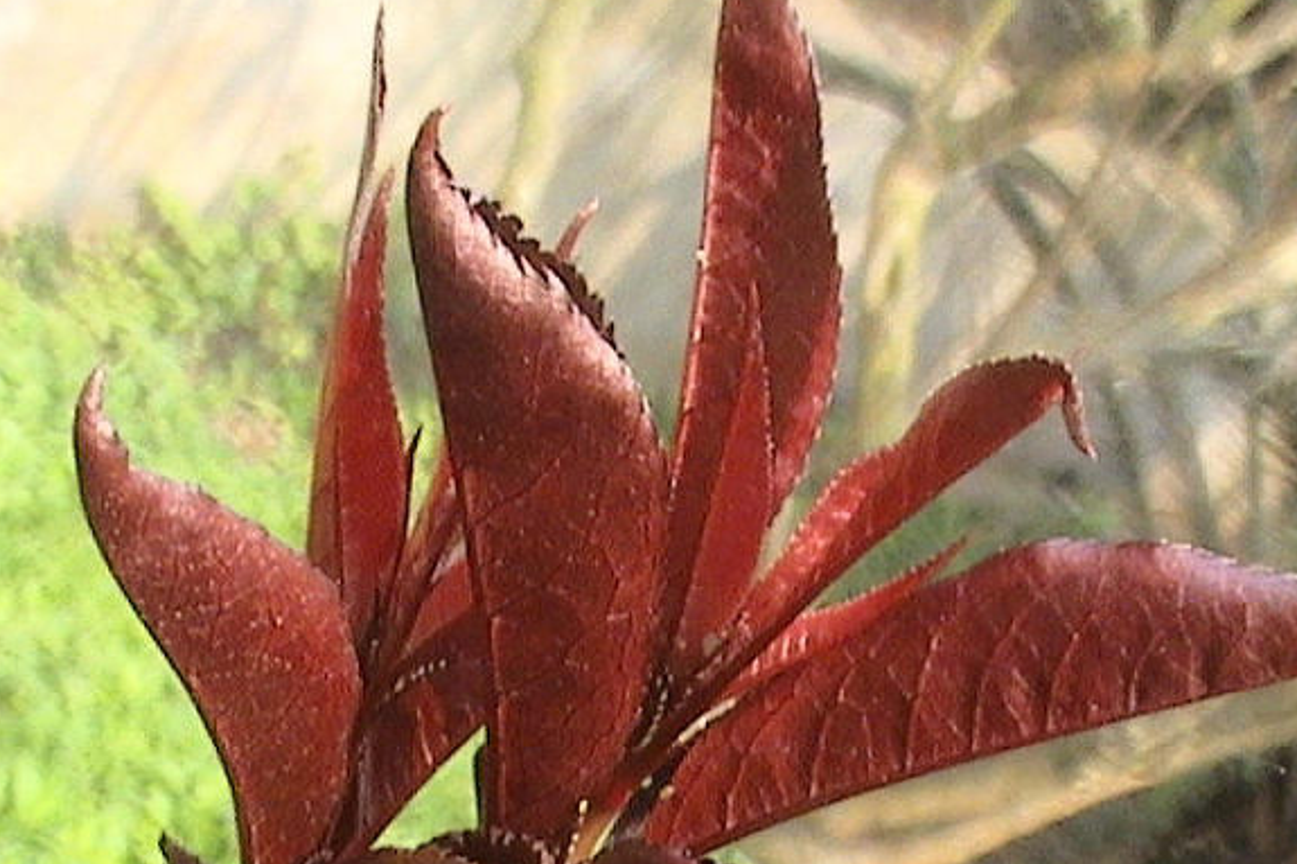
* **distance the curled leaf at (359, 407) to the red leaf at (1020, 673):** 1.7 inches
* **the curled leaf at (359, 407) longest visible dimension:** 1.5 inches
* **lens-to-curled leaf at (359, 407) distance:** 7.1 inches
